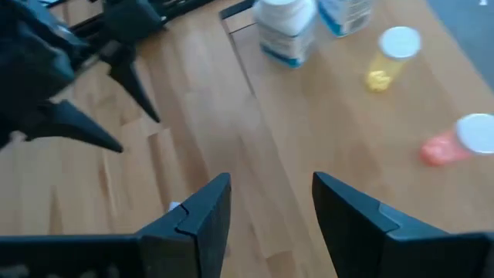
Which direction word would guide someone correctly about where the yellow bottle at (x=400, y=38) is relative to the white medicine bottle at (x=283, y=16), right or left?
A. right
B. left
A
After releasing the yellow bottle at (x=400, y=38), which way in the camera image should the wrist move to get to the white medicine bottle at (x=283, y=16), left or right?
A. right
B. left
B
